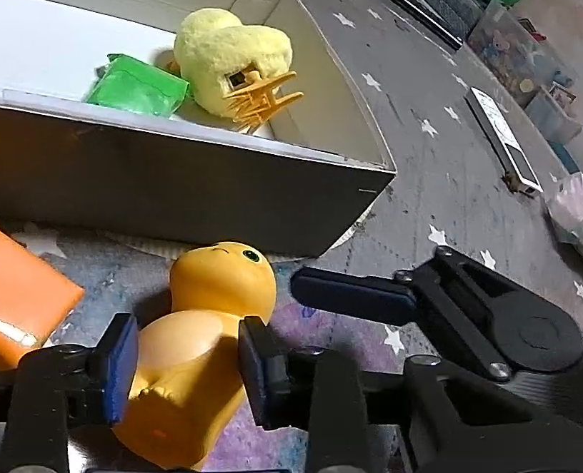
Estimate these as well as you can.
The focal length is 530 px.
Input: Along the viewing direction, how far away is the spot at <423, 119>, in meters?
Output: The camera is separated from the spot at <423, 119> by 0.503 m.
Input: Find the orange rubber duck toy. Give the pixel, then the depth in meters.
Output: <196, 358>, 0.155 m
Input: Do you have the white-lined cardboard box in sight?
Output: Yes
